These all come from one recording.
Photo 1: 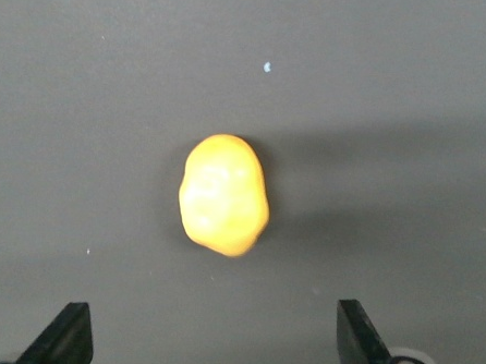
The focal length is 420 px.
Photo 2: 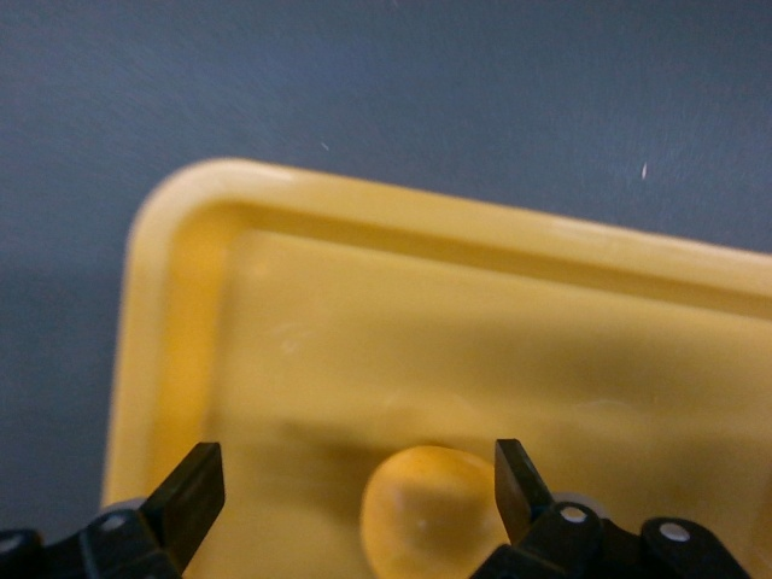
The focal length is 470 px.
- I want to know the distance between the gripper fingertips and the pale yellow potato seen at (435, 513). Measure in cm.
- approx. 5.2 cm
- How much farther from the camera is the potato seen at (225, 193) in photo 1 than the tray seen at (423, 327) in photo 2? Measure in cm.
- 10.6 cm
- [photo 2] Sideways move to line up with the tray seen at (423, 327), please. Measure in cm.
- right by 2.4 cm
